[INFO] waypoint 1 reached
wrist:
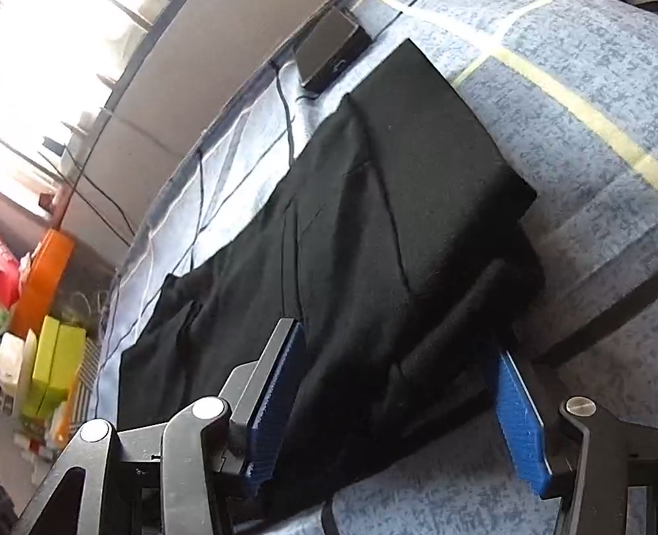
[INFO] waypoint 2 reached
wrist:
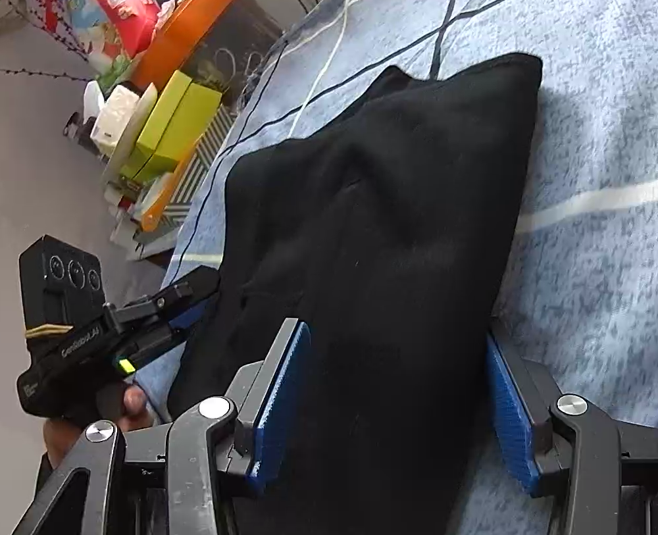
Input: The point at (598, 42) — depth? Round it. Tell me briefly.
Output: 12 cm, roughly.
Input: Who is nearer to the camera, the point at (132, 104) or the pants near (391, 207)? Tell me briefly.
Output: The pants near (391, 207).
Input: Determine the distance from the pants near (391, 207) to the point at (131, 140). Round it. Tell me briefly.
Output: About 59 cm apart.
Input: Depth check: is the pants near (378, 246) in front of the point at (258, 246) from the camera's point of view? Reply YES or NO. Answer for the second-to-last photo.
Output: YES
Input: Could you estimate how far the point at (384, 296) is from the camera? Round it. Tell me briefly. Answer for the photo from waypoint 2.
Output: Roughly 13 cm.
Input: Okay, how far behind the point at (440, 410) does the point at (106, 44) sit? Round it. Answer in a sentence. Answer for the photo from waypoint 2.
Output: My estimate is 53 cm.
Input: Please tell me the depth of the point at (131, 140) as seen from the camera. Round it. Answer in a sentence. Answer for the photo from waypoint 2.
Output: The depth is 58 cm.
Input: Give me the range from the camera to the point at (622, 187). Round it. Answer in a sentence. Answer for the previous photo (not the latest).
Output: The depth is 10 cm.
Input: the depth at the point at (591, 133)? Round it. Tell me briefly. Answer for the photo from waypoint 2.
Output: Maybe 11 cm.
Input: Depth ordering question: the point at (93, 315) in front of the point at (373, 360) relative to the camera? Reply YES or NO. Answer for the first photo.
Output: NO
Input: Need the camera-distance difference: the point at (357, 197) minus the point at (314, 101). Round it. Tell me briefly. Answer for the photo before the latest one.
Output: Approximately -16 cm.
